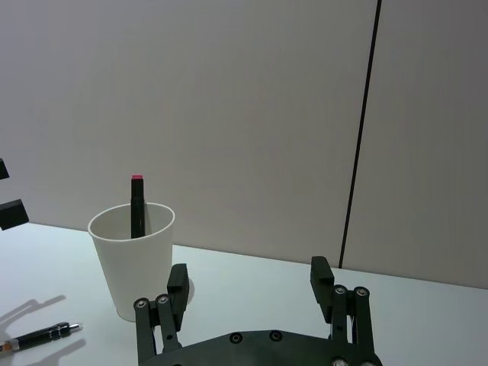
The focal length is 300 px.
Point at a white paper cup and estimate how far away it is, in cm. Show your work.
Position in the image: (136, 264)
Edges: (103, 271), (171, 247)
Apparent span = √((171 - 103)² + (271 - 247)²) = 72 px
Actual span ≈ 7.2 cm
Distance = focal length · actual span / apparent span = 300 · 7.2 / 72 = 30.0 cm
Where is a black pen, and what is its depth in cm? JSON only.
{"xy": [59, 331], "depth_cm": 31.8}
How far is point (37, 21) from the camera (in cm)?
41.6
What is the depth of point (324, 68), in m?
0.353
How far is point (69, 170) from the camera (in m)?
0.495
